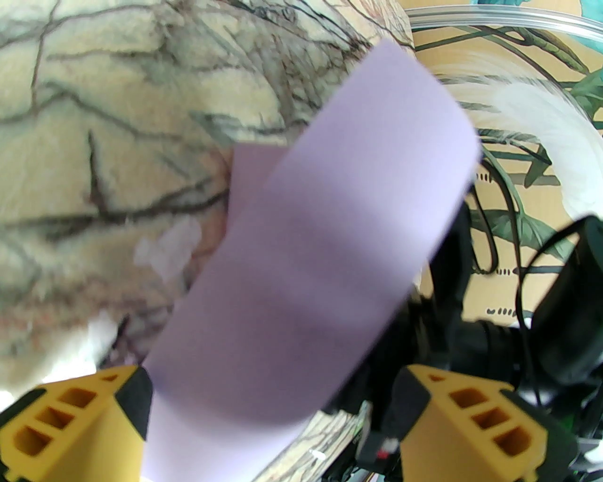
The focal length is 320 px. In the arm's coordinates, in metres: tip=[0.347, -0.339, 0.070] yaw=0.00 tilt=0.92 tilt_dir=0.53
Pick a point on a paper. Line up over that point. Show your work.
Paper: at (306, 278)
Going straight down, the gripper lands at: (248, 373)
Offset right in the image ≈ 0.007 m
Offset up in the image ≈ 0.033 m
Image right, in the arm's axes = (cos(yaw), sin(yaw)) = (cos(0.00), sin(0.00)) = (1.000, 0.000)
Image up, in the arm's axes = (-sin(yaw), cos(yaw)) = (0.000, 1.000)
Move = offset right · image right + offset up · image up = 0.007 · (1.000, 0.000) + 0.033 · (0.000, 1.000) = (0.007, 0.033) m
Goal = tip + move = (0.347, -0.339) + (0.007, 0.033) = (0.354, -0.306) m
Distance to move = √(0.007² + 0.033²) = 0.034 m
Lined up before moving (within 0.02 m)? 0.034 ≥ 0.02, so no
